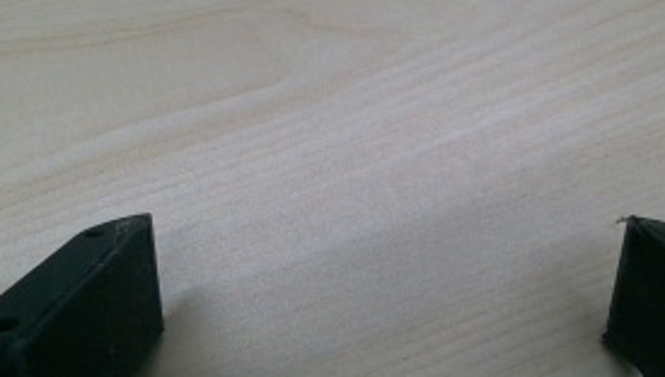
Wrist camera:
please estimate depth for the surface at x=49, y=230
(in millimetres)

114 millimetres, roughly.

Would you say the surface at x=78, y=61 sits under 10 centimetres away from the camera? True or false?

false

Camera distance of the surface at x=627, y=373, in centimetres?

Somewhere near 10 centimetres.

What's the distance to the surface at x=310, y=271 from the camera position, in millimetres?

Its depth is about 108 millimetres.

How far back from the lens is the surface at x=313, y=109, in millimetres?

Roughly 128 millimetres from the viewpoint.

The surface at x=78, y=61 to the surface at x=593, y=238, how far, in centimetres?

Best guess: 13 centimetres.

